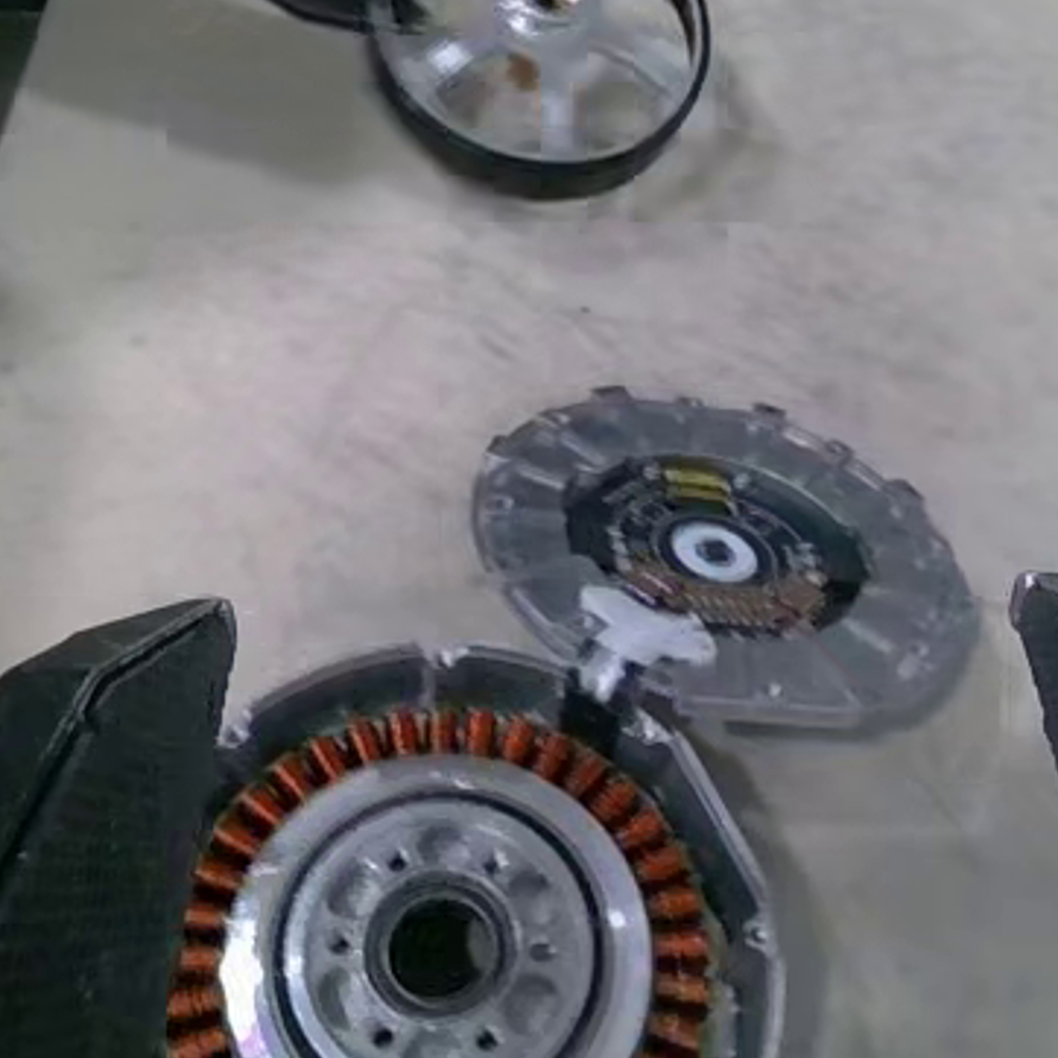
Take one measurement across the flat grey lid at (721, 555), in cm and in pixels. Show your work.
Physical span ≈ 9.9 cm
Opposite edges: (486, 453), (964, 660)
Span in pixels = √((964 − 486)² + (660 − 453)²) = 521 px
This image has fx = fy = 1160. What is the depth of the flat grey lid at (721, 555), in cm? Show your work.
Depth = focal length × physical span ÷ span in pixels = 1160 × 9.9 ÷ 521 = 22.0 cm
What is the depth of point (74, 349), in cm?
26.5
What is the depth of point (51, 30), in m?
0.337
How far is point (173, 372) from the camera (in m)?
0.261
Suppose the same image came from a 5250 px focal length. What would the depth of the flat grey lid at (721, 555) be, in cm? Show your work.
Depth = focal length × physical span ÷ span in pixels = 5250 × 9.9 ÷ 521 = 99.8 cm
